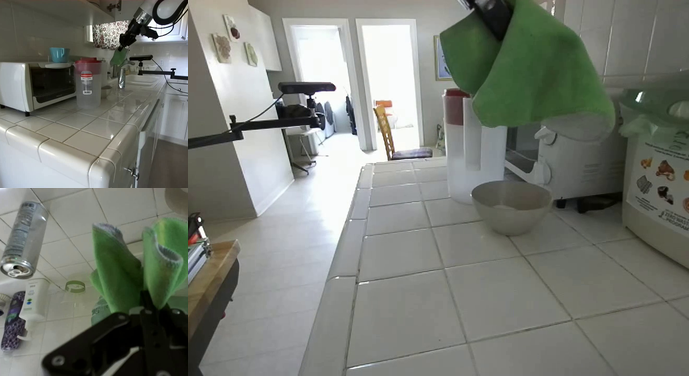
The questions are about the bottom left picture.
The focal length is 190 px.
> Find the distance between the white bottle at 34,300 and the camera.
Its depth is about 61.2 centimetres.
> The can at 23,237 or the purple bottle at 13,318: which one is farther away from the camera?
The purple bottle, I'd say.
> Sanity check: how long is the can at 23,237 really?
My estimate is 15.6 centimetres.
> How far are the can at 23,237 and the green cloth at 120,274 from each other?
Best guess: 24.2 centimetres.
